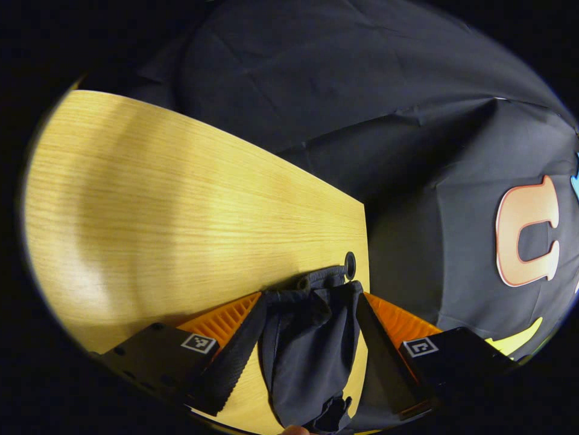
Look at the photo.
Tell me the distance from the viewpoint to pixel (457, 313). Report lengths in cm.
Approx. 26.8 cm
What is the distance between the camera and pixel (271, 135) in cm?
Approx. 53.5 cm
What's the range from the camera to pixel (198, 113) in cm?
Approx. 48.3 cm
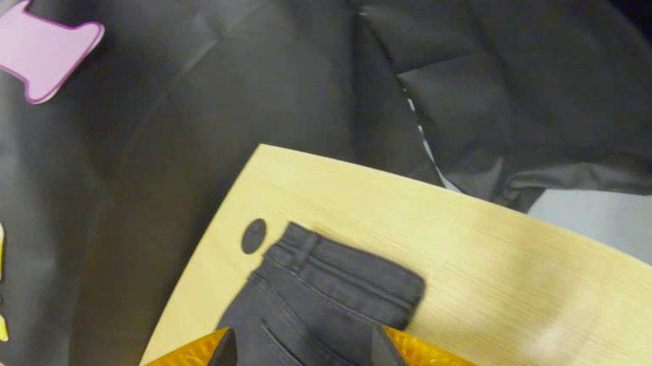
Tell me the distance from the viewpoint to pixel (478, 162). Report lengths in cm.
Approx. 78.4 cm
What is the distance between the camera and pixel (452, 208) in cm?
Approx. 22.1 cm
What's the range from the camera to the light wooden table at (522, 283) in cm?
Approx. 15.2 cm
